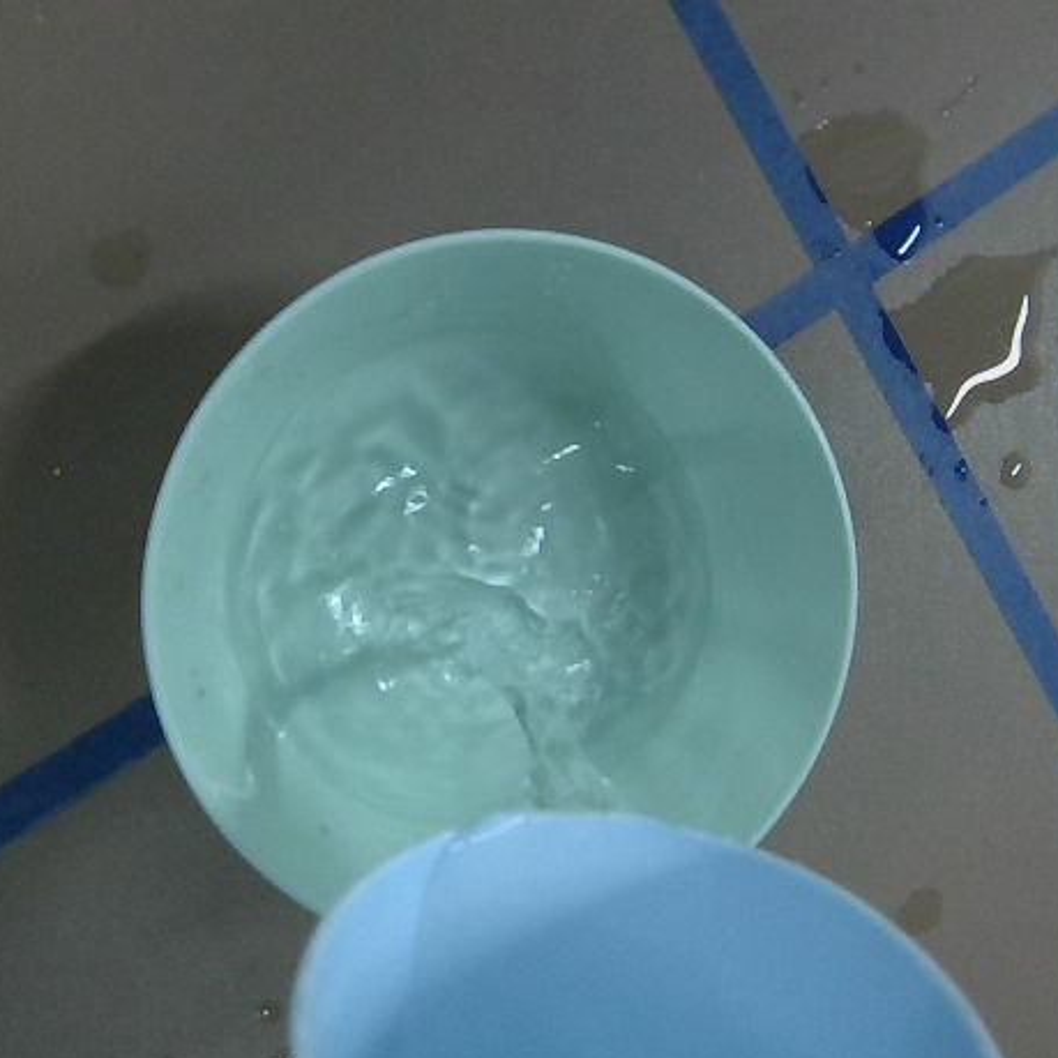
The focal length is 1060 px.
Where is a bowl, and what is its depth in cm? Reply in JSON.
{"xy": [503, 535], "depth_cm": 21.5}
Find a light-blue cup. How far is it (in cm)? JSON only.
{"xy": [533, 957], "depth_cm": 16.3}
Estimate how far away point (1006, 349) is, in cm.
24.4
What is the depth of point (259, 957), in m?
0.211
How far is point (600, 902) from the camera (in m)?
0.165
